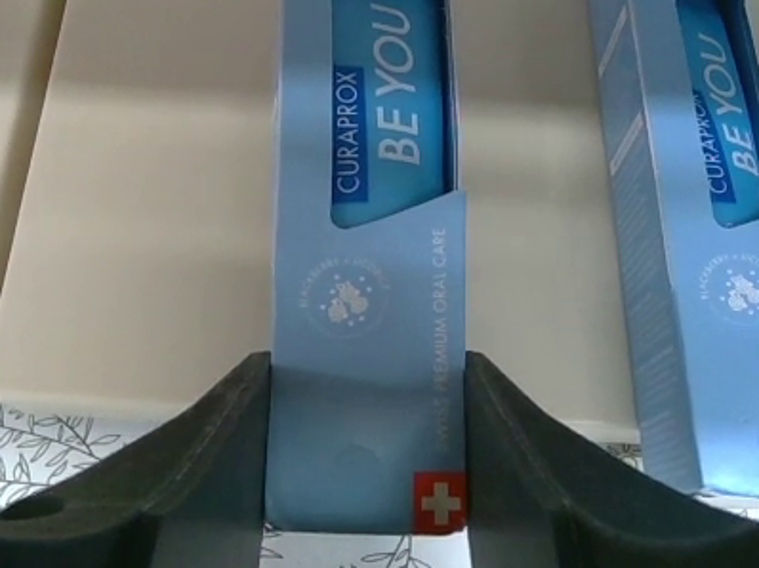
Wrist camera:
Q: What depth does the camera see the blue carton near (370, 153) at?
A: 145 mm
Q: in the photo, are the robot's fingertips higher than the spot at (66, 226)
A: no
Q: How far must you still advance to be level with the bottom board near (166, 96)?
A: 91 mm
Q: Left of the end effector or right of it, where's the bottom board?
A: left
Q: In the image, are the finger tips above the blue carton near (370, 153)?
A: no
